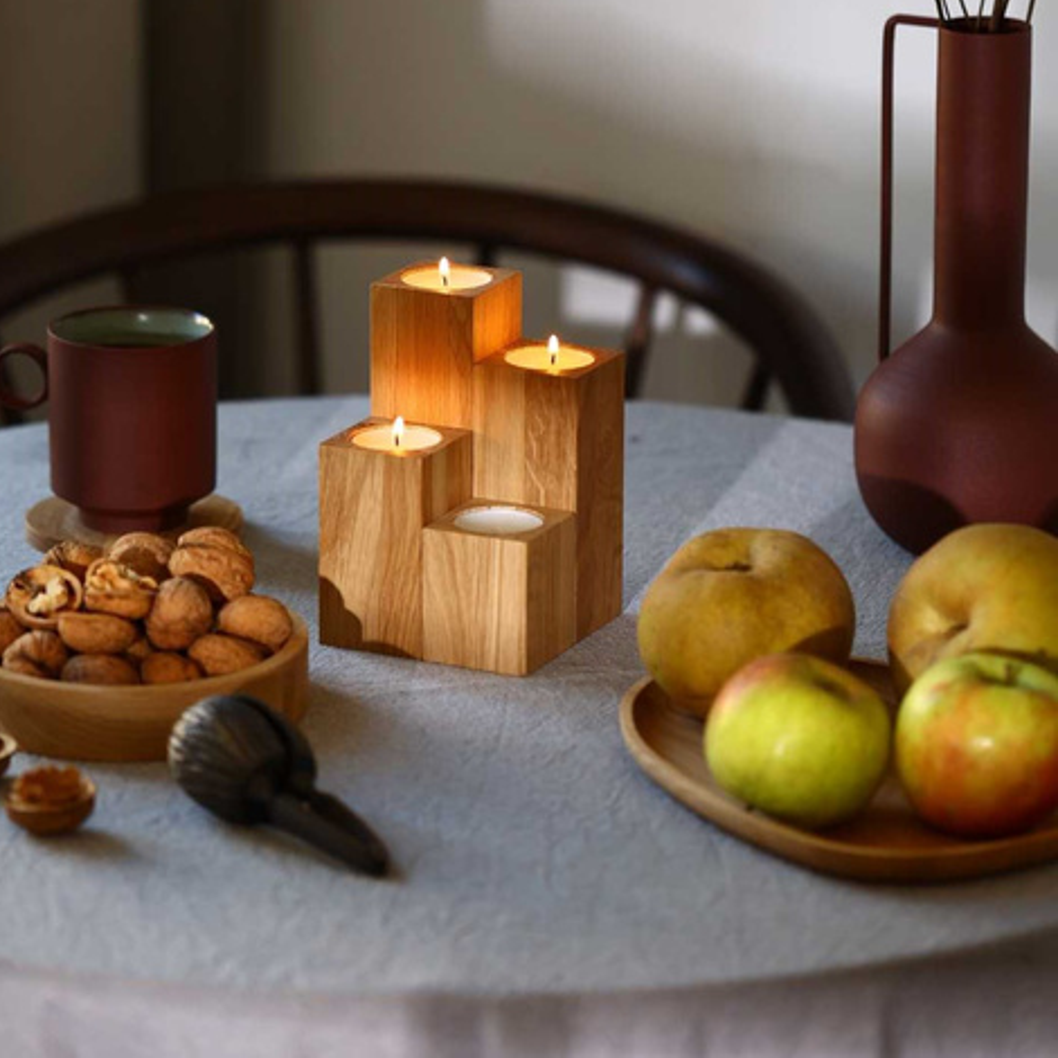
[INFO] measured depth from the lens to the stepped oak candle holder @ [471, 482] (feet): 5
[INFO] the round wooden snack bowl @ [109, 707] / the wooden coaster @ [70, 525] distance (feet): 1
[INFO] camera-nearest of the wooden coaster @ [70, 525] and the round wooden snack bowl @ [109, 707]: round wooden snack bowl
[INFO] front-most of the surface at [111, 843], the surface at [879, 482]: surface at [111, 843]
